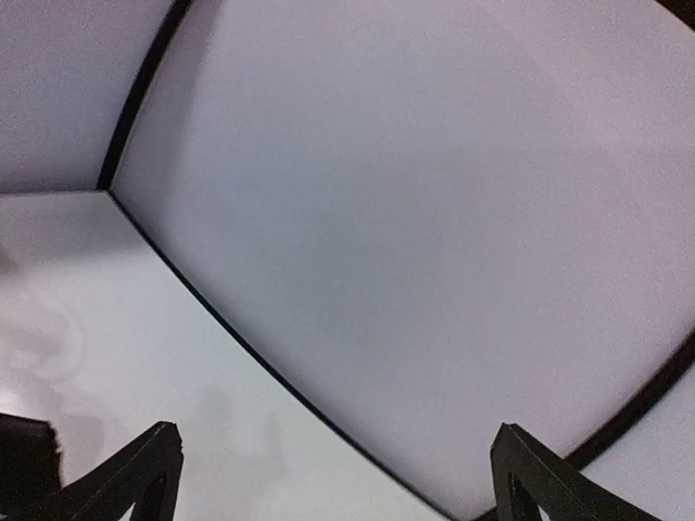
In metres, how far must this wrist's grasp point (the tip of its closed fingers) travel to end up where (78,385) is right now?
0.490

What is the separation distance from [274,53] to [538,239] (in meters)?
0.557

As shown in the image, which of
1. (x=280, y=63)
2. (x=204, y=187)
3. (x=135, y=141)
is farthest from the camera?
(x=135, y=141)

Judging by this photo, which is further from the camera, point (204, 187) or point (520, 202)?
point (204, 187)

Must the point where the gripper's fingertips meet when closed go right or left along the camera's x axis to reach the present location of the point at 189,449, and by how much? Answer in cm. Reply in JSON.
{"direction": "left", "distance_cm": 20.3}

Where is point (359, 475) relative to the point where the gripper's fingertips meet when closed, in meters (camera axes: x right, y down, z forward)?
(0.037, 0.312, 0.466)

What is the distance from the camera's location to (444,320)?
0.567 m

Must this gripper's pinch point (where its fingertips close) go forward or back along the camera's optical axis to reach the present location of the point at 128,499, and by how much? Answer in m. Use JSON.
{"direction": "back", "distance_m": 0.030}

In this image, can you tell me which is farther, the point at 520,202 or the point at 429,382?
the point at 429,382

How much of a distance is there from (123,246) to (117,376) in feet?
1.091

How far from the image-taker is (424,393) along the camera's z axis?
59.9 centimetres

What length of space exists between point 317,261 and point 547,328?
39.6 cm

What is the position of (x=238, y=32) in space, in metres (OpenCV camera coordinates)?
(-0.201, -0.465, 0.638)

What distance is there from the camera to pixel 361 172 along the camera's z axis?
0.585 metres

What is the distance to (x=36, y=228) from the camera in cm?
56.3

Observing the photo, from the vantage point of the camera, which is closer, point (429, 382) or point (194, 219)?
point (429, 382)

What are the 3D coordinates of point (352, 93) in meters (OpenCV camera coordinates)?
(0.024, -0.275, 0.569)

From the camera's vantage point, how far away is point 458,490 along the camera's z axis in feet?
1.964

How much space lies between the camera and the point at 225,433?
0.495 metres

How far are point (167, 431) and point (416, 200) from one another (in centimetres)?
51.8

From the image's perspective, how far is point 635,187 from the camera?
415 mm

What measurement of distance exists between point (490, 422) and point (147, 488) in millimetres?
615

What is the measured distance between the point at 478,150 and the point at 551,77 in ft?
0.542

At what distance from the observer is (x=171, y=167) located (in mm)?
756

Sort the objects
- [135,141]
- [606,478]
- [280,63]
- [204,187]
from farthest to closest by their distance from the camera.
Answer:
[135,141], [204,187], [280,63], [606,478]

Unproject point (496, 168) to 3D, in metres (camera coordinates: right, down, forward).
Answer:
(0.233, -0.136, 0.500)

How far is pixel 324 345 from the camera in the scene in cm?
66.2
